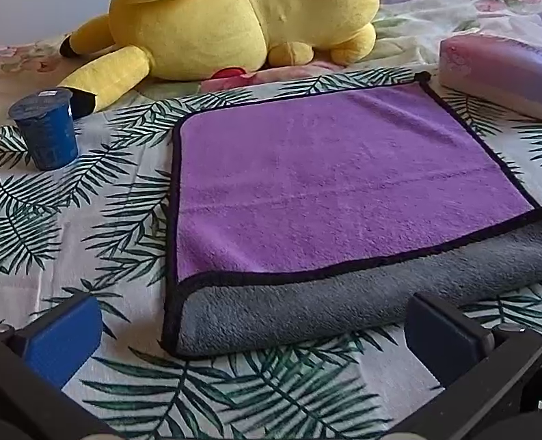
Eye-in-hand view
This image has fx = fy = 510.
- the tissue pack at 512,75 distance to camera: 48.1 cm
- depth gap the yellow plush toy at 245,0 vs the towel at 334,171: 20.3 cm
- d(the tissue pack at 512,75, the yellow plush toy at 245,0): 35.8 cm
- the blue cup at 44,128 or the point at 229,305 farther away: The blue cup at 44,128
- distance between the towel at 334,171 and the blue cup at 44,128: 27.7 cm
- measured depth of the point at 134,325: 30.9 cm
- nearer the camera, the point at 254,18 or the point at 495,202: The point at 495,202
